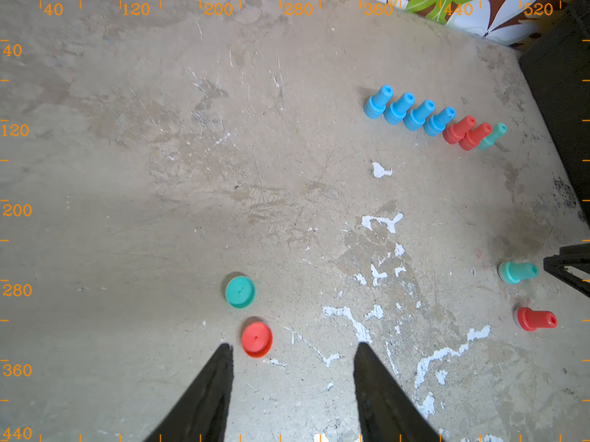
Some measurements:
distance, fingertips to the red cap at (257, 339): 13.5 cm.
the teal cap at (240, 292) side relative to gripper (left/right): Left.
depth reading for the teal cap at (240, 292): 22.3 cm.
